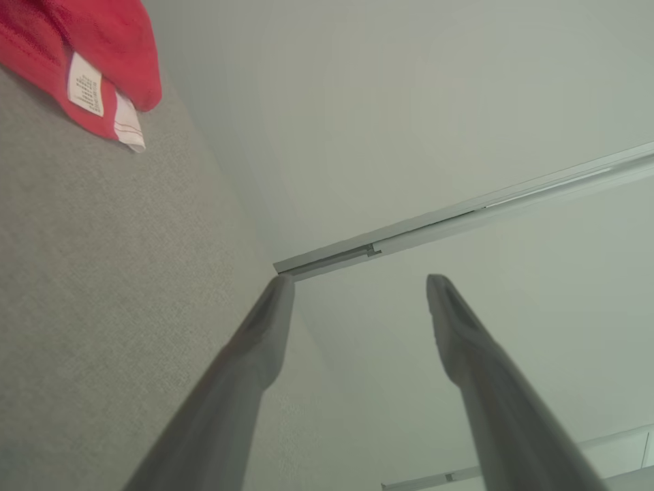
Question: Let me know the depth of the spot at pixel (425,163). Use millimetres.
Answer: roughly 550 millimetres

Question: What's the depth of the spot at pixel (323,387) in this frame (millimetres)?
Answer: roughly 498 millimetres

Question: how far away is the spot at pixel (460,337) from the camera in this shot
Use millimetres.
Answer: roughly 77 millimetres

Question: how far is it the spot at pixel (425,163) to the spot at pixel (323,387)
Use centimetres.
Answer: roughly 38.8 centimetres

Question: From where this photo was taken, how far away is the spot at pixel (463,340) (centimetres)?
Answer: roughly 7.6 centimetres

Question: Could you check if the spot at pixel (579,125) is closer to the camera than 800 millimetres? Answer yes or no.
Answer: yes

